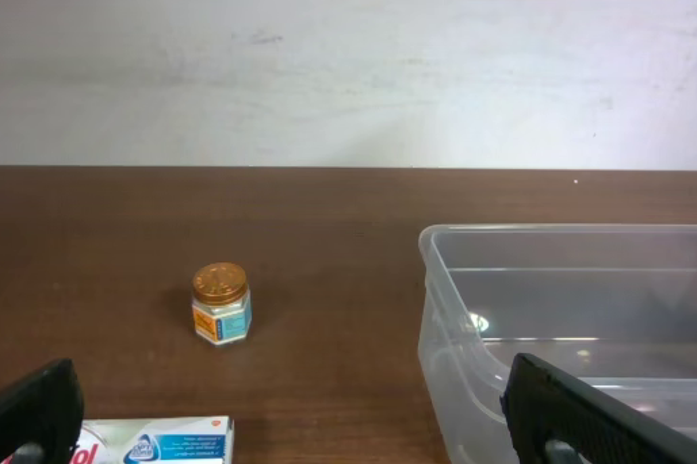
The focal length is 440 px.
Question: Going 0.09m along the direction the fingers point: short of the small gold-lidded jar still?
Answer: Yes.

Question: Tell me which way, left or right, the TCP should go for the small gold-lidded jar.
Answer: I'm going with left.

